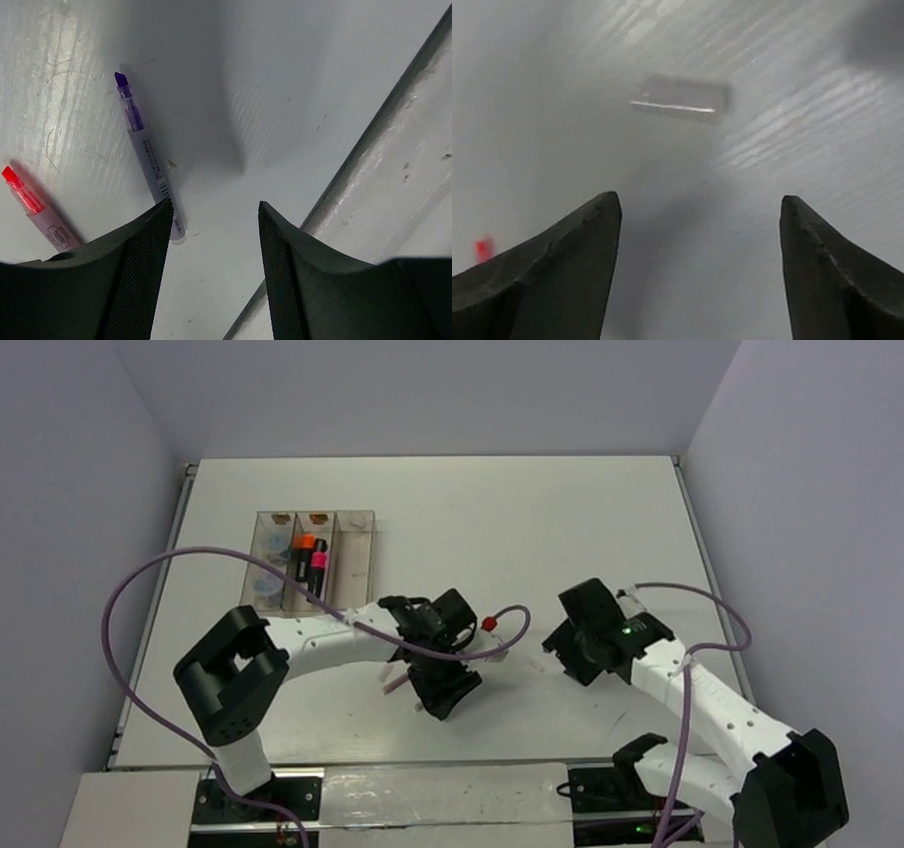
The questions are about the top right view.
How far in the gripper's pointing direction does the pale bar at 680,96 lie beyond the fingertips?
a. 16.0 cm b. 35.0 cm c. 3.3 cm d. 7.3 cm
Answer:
d.
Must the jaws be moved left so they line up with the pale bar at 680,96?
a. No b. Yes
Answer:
b.
